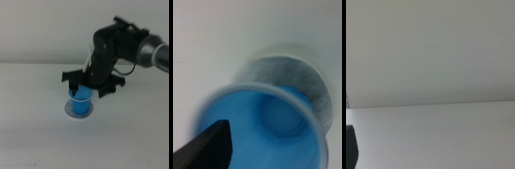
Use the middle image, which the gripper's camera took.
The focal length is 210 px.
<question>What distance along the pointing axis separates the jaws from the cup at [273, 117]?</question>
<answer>52 millimetres.</answer>
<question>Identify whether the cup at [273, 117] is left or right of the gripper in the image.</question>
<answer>Left.</answer>
